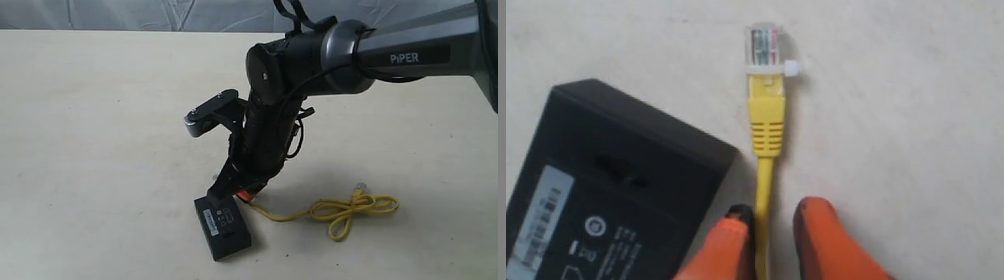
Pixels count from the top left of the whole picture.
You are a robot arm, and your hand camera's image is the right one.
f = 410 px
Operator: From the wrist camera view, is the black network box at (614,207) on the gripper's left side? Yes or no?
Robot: Yes
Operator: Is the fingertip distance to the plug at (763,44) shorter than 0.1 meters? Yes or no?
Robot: Yes
